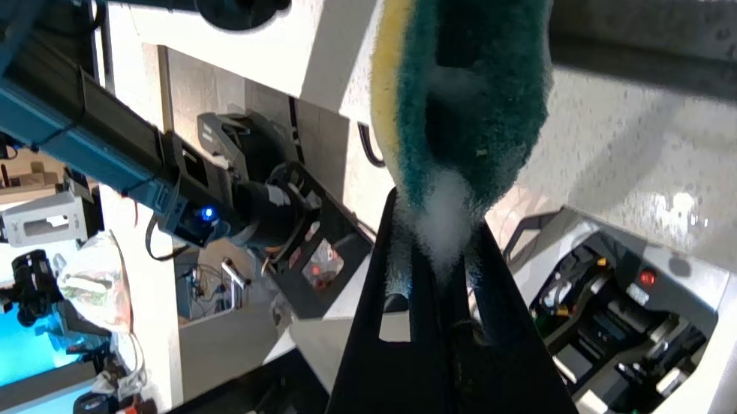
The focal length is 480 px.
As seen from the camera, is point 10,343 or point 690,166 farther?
point 10,343

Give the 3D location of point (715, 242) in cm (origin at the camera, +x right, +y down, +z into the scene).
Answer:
(22.0, 2.3, 29.6)

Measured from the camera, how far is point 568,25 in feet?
1.156

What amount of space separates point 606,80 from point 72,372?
13.099 ft

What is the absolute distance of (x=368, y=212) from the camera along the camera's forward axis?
1863mm

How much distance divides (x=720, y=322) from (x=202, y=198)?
2.895 ft

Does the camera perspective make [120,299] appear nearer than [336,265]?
No

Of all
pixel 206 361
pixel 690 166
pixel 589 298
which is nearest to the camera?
pixel 690 166

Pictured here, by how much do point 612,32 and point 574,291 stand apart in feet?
2.730

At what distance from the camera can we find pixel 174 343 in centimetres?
140.7

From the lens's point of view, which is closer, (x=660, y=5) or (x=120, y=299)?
(x=660, y=5)

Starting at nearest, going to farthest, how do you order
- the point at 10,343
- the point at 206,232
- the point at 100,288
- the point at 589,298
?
the point at 206,232, the point at 589,298, the point at 100,288, the point at 10,343

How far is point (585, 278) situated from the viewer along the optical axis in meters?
1.030

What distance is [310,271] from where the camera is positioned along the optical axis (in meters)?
0.649

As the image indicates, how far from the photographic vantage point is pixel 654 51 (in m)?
0.311

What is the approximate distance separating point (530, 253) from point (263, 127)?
1577 mm

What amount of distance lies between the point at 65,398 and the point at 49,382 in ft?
0.554

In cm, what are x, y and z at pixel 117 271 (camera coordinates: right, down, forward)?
(-79.0, 20.5, 154.5)

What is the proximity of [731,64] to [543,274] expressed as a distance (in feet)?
2.806

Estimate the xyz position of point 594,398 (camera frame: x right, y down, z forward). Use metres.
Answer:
(0.509, 0.432, 1.059)

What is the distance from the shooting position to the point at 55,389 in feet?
10.679

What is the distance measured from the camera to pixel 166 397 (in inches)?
59.33

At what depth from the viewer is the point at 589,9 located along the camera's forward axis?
0.337 m
